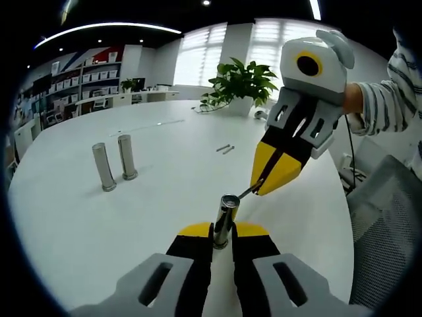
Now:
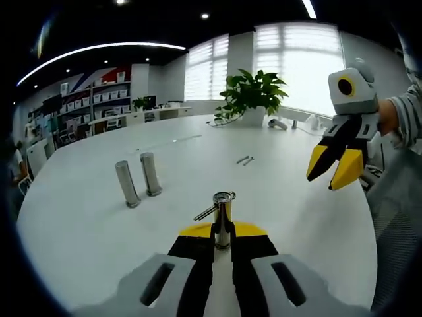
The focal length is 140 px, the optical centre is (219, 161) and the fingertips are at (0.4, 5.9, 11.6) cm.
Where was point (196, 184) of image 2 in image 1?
[173, 170]
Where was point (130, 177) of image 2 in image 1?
[106, 160]
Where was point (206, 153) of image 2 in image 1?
[187, 139]
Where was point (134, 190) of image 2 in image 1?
[110, 173]
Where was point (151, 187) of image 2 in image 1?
[128, 171]
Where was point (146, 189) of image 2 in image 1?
[122, 172]
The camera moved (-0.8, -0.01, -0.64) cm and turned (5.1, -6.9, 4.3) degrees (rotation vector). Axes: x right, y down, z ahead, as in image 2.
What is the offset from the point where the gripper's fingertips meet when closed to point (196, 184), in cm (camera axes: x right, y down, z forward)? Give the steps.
In image 1: (173, 170)
Lens distortion: small
With the camera's turn undone = (173, 170) rotated by (-5.1, 6.9, -4.3) degrees = (192, 185)
Shift in x = 192 - 196 = -4 px, too small to triangulate
Depth: about 23.4 cm
Right of the camera: about -4.1 cm
Down from the camera: about 4.0 cm
From the fingertips = (right, down, depth) - fingertips = (-4.1, 4.0, 23.4) - (0.4, 5.9, 11.6) = (-4.5, -1.9, 11.8) cm
Is that point where the fingertips would close? no
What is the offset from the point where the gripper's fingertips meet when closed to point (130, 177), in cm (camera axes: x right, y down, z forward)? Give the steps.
In image 1: (106, 160)
Lens distortion: too large to triangulate
Depth: about 15.9 cm
Right of the camera: about -12.1 cm
Down from the camera: about 2.2 cm
From the fingertips = (right, down, depth) - fingertips = (-12.1, 2.2, 15.9) - (0.4, 5.9, 11.6) = (-12.5, -3.7, 4.3) cm
Is that point where the fingertips would close? no
